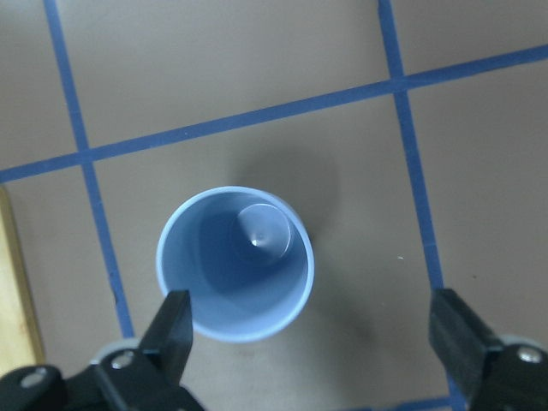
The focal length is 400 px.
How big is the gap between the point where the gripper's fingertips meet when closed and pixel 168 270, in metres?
0.085

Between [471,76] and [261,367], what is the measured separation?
0.264 m

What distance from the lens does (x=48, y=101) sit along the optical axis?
308 mm

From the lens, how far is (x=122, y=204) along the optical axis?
0.310m

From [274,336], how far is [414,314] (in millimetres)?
107

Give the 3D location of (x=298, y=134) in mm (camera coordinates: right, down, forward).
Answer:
(13, -52, 294)

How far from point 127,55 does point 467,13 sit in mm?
247

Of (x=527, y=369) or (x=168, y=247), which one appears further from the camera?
(x=168, y=247)

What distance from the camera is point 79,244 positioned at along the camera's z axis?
316mm

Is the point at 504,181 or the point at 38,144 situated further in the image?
the point at 38,144

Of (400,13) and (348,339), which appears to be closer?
(400,13)

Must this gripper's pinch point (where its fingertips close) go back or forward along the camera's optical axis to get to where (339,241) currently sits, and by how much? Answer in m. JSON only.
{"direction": "forward", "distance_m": 0.139}

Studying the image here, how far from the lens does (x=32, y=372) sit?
3.69 inches

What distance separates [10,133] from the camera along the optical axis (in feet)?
1.026

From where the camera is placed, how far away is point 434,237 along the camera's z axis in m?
0.291

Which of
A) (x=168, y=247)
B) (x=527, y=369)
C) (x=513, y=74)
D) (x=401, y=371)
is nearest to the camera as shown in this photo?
(x=527, y=369)

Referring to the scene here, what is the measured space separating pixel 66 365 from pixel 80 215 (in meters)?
0.124

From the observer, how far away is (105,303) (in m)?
0.318

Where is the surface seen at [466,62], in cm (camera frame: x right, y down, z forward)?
(13.0, -9.9, 28.0)

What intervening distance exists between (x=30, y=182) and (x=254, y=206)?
0.180 metres

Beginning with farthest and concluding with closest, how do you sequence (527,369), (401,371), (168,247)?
(401,371) > (168,247) > (527,369)

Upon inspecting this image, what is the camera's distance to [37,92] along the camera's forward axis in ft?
1.011

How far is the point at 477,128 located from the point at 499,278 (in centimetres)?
11.0

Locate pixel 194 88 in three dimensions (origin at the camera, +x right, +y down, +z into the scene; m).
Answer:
(-0.064, -0.086, 0.297)

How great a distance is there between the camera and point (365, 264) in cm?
29.7

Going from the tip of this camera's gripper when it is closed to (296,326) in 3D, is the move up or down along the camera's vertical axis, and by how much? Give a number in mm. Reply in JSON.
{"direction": "down", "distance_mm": 55}

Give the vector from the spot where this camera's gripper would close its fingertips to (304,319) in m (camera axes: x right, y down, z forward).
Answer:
(0.006, 0.049, 0.146)
